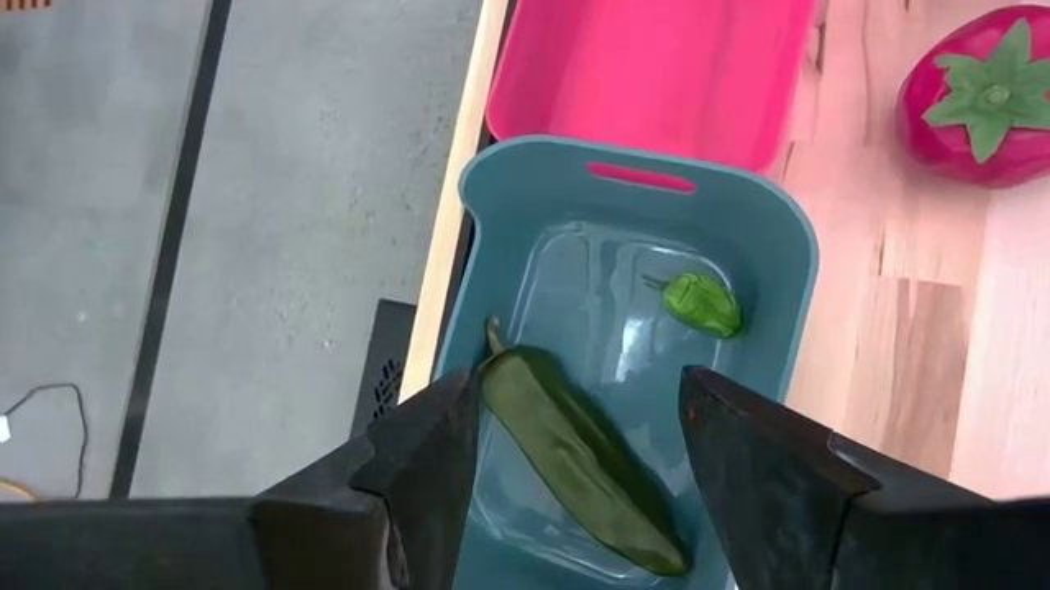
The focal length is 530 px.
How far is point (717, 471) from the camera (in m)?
0.09
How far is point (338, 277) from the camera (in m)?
1.29
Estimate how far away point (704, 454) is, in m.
0.09
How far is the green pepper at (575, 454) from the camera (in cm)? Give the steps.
Real size ≈ 4.1 cm
Endpoints: (544, 478), (612, 427)
Size in pixels = √((612 − 544)² + (478 − 427)²) = 85 px
Depth = focal length × real size / size in pixels = 530 × 4.1 / 85 = 25.6 cm
